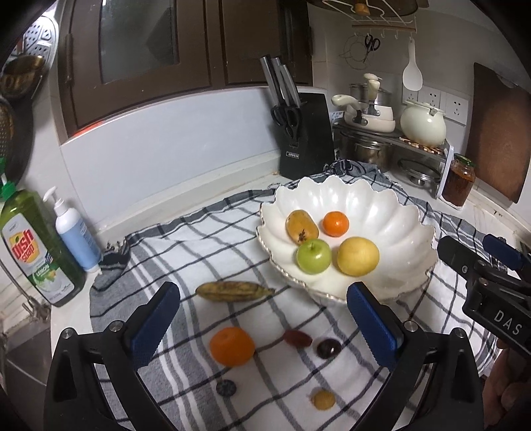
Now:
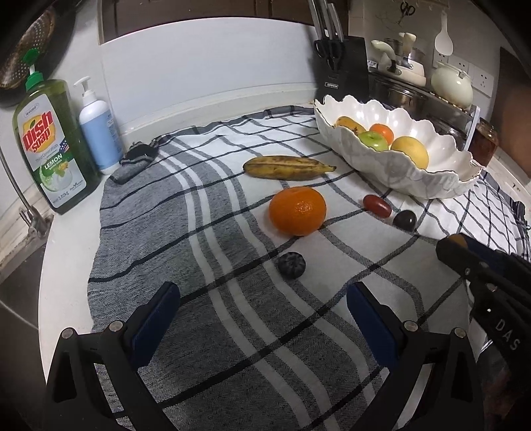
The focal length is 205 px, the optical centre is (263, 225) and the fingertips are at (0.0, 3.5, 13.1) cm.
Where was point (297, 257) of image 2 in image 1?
[229, 385]
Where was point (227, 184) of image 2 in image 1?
[185, 306]
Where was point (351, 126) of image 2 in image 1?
[298, 229]
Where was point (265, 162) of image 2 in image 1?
[211, 292]
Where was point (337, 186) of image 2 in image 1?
[275, 303]
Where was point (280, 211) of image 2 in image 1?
[217, 352]
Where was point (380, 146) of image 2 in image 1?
[320, 260]
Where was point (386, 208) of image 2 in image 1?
[306, 339]
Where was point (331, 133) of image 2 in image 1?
[271, 249]
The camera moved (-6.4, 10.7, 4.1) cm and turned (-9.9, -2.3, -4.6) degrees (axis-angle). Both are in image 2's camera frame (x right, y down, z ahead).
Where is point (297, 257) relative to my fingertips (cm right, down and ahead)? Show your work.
Same point in image 1: (229, 385)
Lens distortion: too large to triangulate
Depth ≈ 15.0 cm
Right of the camera = (x - centre x) · depth / focal length = (297 - 263) · 15.0 / 205 = 2.5 cm
Down from the camera = (y - centre y) · depth / focal length = (257 - 225) · 15.0 / 205 = 2.3 cm
Offset = (right, down, depth) - fingertips = (2.5, 2.3, 15.0) - (0.0, 3.5, 13.1) = (2.5, -1.2, 1.9) cm
Is that point where the fingertips would close? no
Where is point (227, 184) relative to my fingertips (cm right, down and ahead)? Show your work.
Same point in image 1: (185, 306)
Lens distortion: too large to triangulate
Depth ≈ 23.4 cm
Right of the camera = (x - centre x) · depth / focal length = (227 - 263) · 23.4 / 205 = -4.1 cm
Down from the camera = (y - centre y) · depth / focal length = (184 - 225) · 23.4 / 205 = -4.7 cm
Offset = (right, down, depth) - fingertips = (-4.1, -4.7, 23.4) - (0.0, 3.5, 13.1) = (-4.1, -8.2, 10.3) cm
Is that point where the fingertips would close? no
